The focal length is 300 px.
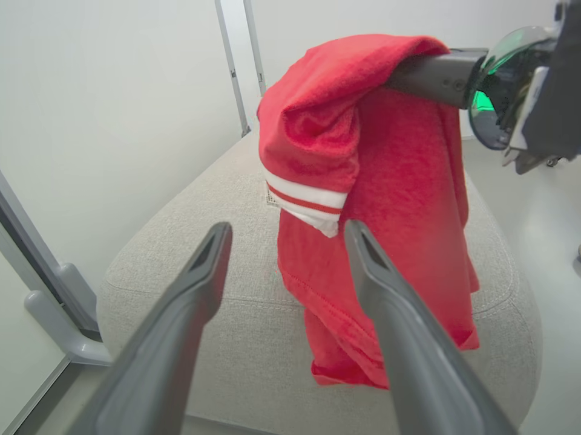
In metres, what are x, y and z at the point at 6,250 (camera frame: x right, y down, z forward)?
(-0.505, 0.059, 0.515)

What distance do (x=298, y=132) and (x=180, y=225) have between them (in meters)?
0.345

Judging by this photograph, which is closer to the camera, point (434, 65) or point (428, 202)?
point (434, 65)

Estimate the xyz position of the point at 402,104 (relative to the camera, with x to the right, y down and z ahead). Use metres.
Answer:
(0.064, -0.065, 0.164)

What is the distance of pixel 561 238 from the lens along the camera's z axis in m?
0.749

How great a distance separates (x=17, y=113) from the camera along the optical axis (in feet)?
1.724

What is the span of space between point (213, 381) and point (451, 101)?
382mm

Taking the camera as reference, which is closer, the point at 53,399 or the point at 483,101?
the point at 483,101

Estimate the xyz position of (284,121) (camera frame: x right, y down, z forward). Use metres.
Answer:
(-0.002, -0.046, 0.139)

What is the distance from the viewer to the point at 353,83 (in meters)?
0.137

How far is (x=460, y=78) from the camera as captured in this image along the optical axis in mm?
132

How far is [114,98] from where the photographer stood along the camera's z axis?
0.738 metres

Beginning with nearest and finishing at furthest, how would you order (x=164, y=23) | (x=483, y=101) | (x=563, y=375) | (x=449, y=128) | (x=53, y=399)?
(x=483, y=101), (x=449, y=128), (x=563, y=375), (x=53, y=399), (x=164, y=23)

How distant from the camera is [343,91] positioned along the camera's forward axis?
13.8 cm

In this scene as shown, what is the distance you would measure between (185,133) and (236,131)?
1.364 feet

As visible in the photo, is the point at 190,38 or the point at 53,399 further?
the point at 190,38

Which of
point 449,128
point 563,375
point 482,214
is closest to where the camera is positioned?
point 449,128

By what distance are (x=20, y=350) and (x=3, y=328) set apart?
0.183 ft

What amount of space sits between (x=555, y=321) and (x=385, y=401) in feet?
1.681

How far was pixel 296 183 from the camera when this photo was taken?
150mm

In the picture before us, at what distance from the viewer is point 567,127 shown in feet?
0.339

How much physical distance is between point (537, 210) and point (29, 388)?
1333 millimetres

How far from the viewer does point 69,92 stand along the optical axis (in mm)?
623
